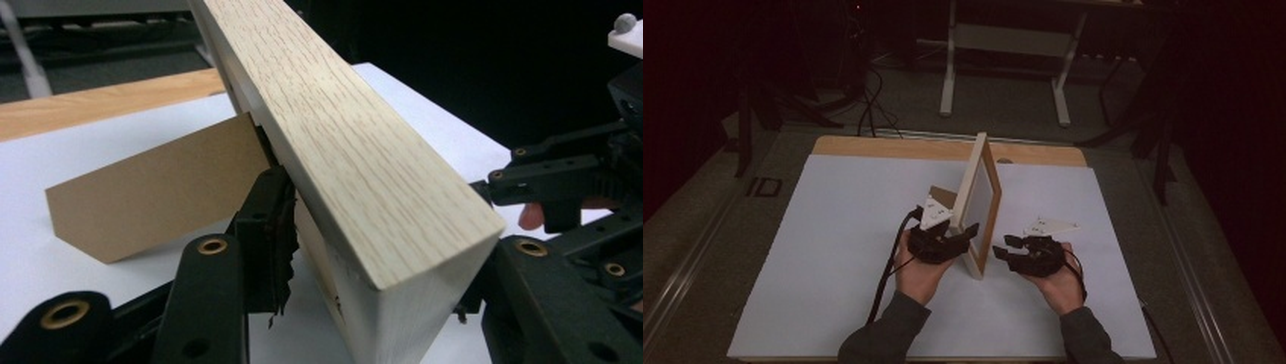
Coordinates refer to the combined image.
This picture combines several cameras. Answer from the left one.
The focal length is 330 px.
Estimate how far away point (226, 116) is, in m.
0.375
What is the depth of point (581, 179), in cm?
16.7
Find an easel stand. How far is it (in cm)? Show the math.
Pixel: (155, 194)
Edge pixels: (144, 152), (177, 239)
Size in pixels = √((177 - 144)² + (239 - 152)²) = 93 px
Real size ≈ 5.7 cm
Distance from the camera = focal length · real size / size in pixels = 330 · 5.7 / 93 = 20.2 cm
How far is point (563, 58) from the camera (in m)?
0.855
